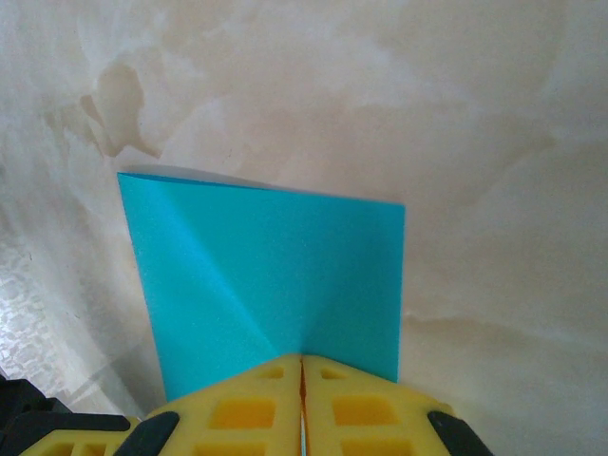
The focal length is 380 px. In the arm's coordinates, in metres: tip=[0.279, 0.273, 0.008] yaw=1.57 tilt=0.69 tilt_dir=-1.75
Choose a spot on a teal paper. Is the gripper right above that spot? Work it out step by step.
Teal paper: at (256, 275)
Spot straight below the gripper: (306, 373)
Gap right in the picture ≈ -0.014 m
Gap up in the picture ≈ 0.023 m
Picture right, in the arm's axes = (cos(yaw), sin(yaw)) = (cos(1.57), sin(1.57)) = (0.001, 1.000)
Picture up, in the arm's axes = (-sin(yaw), cos(yaw)) = (-1.000, 0.001)
Move = gap right * picture right + gap up * picture up = -0.014 * (0.001, 1.000) + 0.023 * (-1.000, 0.001) = (-0.023, -0.014) m
Target = tip + move = (0.279, 0.273) + (-0.023, -0.014) = (0.256, 0.259) m
Distance to move = sqrt((-0.023)^2 + (-0.014)^2) = 0.027 m
Lined up (within 0.02 m)? 0.027 >= 0.02, so no
